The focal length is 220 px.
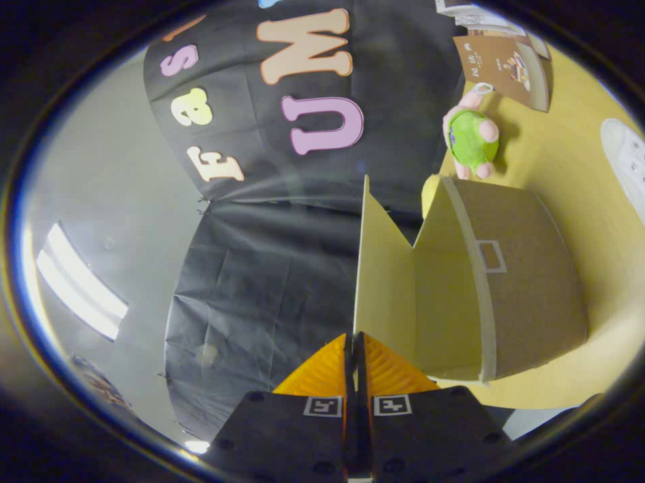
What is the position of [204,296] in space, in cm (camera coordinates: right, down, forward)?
(-60.2, 30.0, 96.4)

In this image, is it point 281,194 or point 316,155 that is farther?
point 281,194

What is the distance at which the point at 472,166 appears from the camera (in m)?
0.327

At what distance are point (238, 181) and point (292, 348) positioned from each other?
1021 mm

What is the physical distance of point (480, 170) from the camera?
0.312 metres

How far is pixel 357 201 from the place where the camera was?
1.067 meters

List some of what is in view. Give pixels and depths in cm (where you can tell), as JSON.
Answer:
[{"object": "white shoe", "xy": [643, 180]}, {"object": "wooden table", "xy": [566, 168]}, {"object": "cardboard storage box", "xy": [511, 296], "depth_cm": 12.4}]

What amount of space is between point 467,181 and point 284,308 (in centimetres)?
84.4

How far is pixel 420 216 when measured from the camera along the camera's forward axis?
1012 millimetres

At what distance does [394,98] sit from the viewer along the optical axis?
0.570m

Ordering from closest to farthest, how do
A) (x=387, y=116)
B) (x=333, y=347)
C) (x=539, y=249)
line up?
1. (x=333, y=347)
2. (x=539, y=249)
3. (x=387, y=116)

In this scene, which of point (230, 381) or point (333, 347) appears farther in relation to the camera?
point (230, 381)

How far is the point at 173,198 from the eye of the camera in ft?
4.790

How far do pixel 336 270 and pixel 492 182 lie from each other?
71.9cm

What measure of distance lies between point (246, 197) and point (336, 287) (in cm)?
83.3

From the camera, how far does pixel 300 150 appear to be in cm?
89.1

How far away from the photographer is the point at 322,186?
104.8 centimetres

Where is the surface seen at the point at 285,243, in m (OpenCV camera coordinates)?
(-0.181, 0.012, 1.053)
